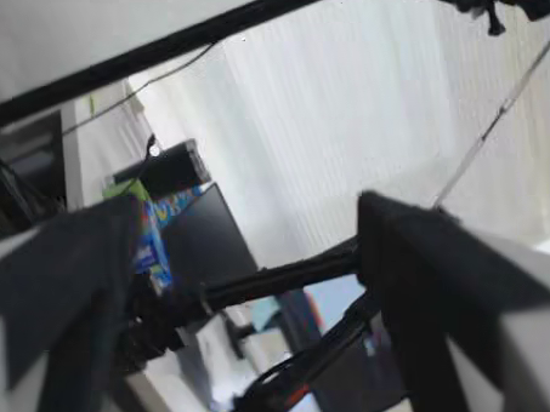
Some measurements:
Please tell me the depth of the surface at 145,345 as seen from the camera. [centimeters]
88.0 centimeters
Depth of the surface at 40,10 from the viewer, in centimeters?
81.7 centimeters
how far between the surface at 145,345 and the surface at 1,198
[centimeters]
22.9 centimeters
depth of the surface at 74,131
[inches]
50.9 inches
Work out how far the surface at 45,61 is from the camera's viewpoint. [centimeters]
84.8 centimeters
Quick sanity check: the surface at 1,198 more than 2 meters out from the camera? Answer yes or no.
no
